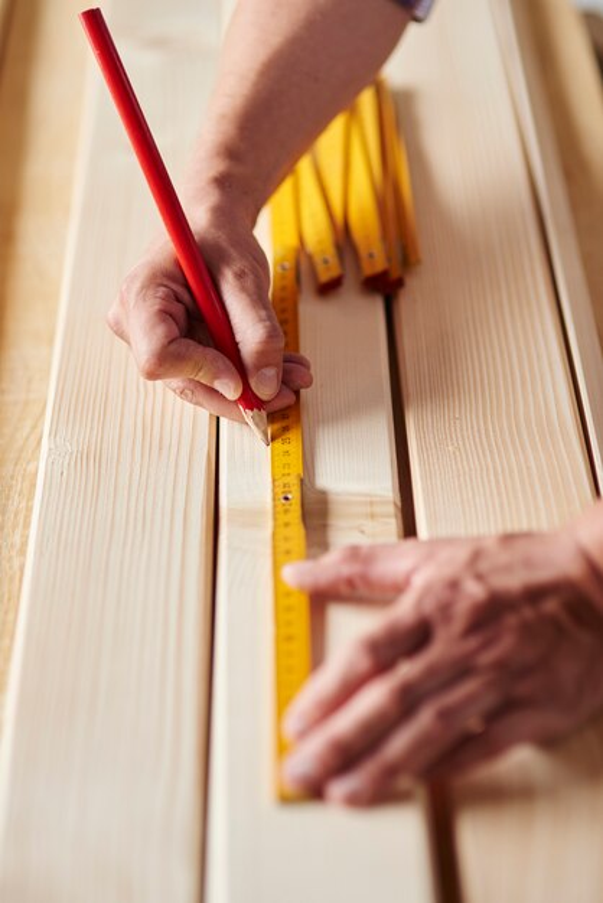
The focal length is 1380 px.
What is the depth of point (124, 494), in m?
0.66
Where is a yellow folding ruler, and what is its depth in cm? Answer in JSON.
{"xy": [322, 221], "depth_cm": 76.8}
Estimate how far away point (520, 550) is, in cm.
59.0
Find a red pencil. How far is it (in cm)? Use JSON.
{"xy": [170, 212], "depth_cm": 65.0}
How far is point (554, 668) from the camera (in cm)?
56.7
